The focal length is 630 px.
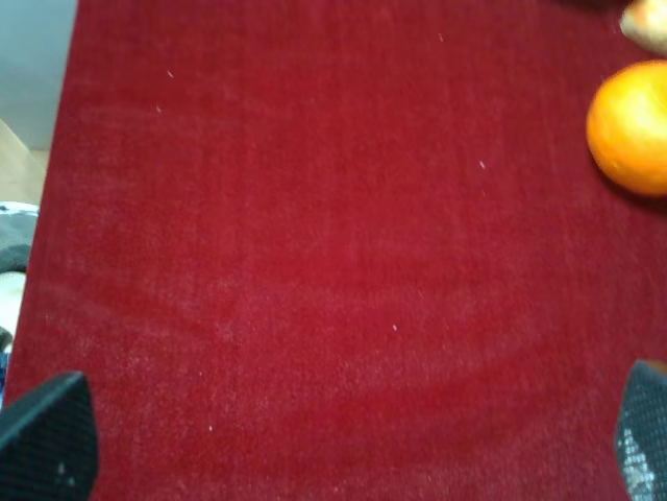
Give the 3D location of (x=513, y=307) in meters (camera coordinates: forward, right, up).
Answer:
(0.368, 0.101, -0.031)

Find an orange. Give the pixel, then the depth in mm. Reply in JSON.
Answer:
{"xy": [634, 127], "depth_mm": 357}

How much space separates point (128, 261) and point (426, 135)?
0.199 m

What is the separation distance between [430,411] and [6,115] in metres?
0.995

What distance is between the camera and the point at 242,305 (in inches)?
14.40

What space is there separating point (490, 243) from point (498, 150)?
0.064 metres

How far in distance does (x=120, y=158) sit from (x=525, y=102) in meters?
0.261

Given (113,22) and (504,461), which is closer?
(504,461)

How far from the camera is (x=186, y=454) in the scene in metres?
0.338

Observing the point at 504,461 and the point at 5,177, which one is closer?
the point at 504,461

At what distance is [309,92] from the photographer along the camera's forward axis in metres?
0.414

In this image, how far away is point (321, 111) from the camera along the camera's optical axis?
410 millimetres

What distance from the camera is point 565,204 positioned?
0.390 meters

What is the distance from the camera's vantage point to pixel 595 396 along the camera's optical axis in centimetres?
35.1

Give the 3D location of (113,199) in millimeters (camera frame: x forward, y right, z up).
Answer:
(387, -138, 33)

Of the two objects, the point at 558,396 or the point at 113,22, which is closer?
the point at 558,396

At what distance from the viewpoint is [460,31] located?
16.96 inches

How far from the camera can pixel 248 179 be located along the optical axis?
39.3 cm
